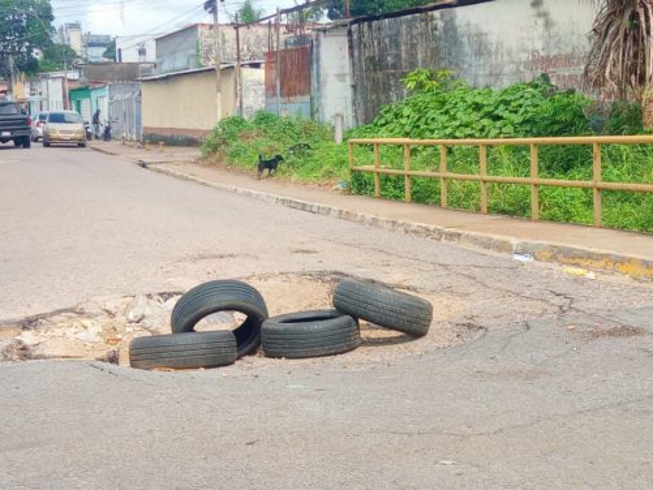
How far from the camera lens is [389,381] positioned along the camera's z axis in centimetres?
630

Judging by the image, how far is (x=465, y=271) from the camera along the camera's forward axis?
33.8 ft

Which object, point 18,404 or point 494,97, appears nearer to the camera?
point 18,404

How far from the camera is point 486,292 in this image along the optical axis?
9.12 metres

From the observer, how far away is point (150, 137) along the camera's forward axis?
51389mm

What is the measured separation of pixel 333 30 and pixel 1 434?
2351cm

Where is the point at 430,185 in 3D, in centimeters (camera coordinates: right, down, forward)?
(161, -92, 1687)

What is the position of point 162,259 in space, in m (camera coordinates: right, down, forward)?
(-1.66, 0.15, 11.05)

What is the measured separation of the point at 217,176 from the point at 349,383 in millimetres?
19912

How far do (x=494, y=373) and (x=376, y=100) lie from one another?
2005 cm

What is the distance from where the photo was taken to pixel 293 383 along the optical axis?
6309 millimetres

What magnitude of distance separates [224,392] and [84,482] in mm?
1614

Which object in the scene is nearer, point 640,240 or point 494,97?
point 640,240

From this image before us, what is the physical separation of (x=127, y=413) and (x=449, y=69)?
58.7 feet

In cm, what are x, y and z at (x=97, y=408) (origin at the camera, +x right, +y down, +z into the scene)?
(-120, 86, 575)

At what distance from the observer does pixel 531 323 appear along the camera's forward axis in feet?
25.5

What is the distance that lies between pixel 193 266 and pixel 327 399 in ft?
16.2

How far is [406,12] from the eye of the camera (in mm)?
24131

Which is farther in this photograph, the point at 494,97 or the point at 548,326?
the point at 494,97

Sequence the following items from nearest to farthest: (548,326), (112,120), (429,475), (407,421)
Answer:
(429,475), (407,421), (548,326), (112,120)

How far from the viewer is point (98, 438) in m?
5.21

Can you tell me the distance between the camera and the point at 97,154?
136 feet

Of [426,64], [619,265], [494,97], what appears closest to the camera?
[619,265]
